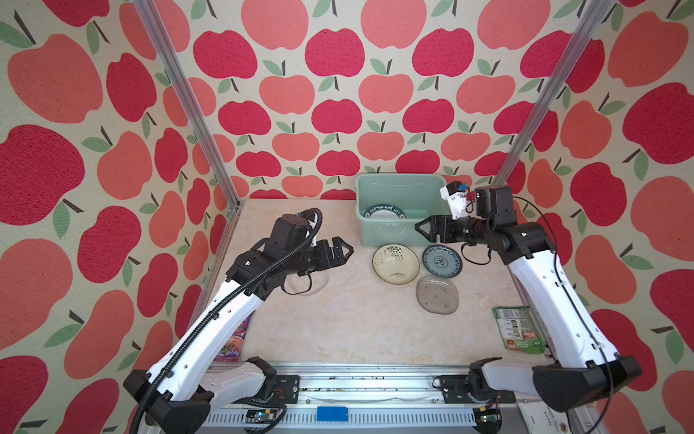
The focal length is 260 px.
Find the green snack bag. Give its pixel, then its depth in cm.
(521, 323), 85.8 cm
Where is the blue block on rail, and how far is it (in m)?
(337, 413), 0.724 m
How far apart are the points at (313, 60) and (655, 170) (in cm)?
92.0
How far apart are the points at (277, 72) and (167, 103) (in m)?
0.347
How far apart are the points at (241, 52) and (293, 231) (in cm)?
66.3
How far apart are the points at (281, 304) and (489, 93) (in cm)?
102.1
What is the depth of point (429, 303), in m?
0.921
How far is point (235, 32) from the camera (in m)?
0.774
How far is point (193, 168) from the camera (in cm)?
96.8
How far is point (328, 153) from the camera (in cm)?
108.3
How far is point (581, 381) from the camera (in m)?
0.381
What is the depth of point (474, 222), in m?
0.584
